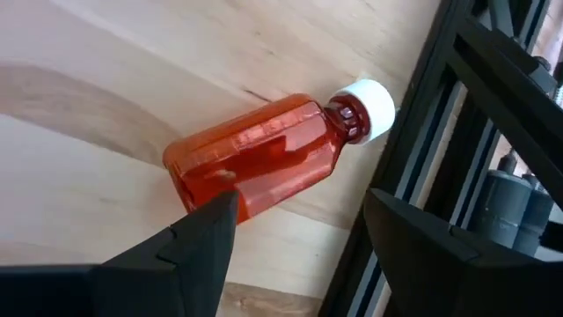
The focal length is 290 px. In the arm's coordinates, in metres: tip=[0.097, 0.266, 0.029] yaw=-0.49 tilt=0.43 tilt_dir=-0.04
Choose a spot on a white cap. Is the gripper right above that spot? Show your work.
White cap: at (366, 89)
Spot straight below the gripper: (283, 190)
Error right in the image ≈ 0.047 m
Error up in the image ≈ 0.046 m
Image right, in the arm's axes = (cos(yaw), sin(yaw)) = (cos(-0.49), sin(-0.49)) = (0.882, -0.471)
Image up, in the arm's axes = (-sin(yaw), cos(yaw)) = (0.471, 0.882)
Move = error right * image right + error up * image up = 0.047 * (0.882, -0.471) + 0.046 * (0.471, 0.882) = (0.063, 0.018) m
New position = tip + move = (0.097, 0.266) + (0.063, 0.018) = (0.160, 0.284) m
Length of the move = sqrt(0.063^2 + 0.018^2) = 0.066 m
Lined up (within 0.02 m)? 0.066 >= 0.02, so no
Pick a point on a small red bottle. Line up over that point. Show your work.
Small red bottle: at (266, 154)
Spot straight below the gripper: (283, 190)
Error right in the image ≈ -0.008 m
Error up in the image ≈ 0.016 m
Image right, in the arm's axes = (cos(yaw), sin(yaw)) = (cos(-0.49), sin(-0.49)) = (0.882, -0.471)
Image up, in the arm's axes = (-sin(yaw), cos(yaw)) = (0.471, 0.882)
Move = error right * image right + error up * image up = -0.008 * (0.882, -0.471) + 0.016 * (0.471, 0.882) = (0.000, 0.018) m
New position = tip + move = (0.097, 0.266) + (0.000, 0.018) = (0.097, 0.284) m
Length of the move = sqrt(0.000^2 + 0.018^2) = 0.018 m
Lined up already (within 0.02 m)? 0.018 < 0.02, so yes
